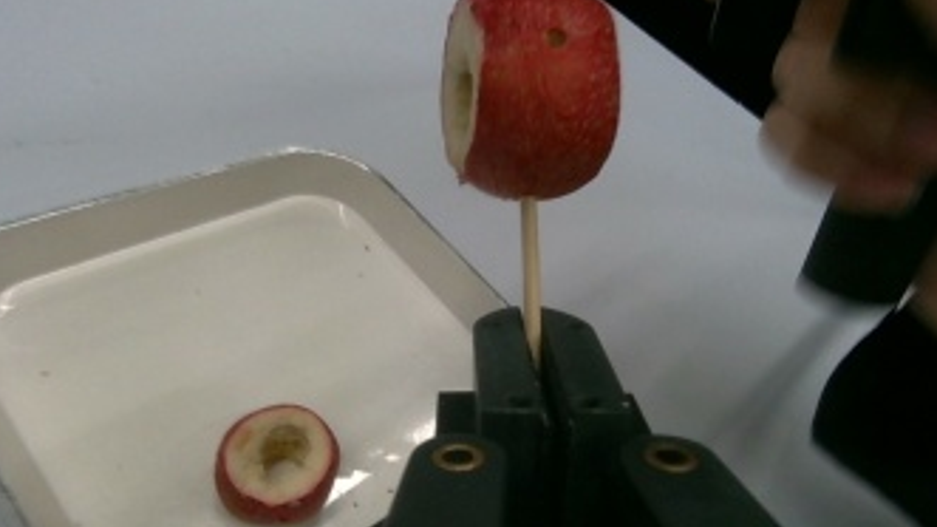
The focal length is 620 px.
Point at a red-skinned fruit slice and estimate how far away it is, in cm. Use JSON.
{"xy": [278, 449], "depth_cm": 16.3}
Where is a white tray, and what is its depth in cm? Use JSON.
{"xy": [250, 287], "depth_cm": 21.0}
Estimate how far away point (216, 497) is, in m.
0.166
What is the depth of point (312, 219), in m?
0.239
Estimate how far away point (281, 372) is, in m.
0.194
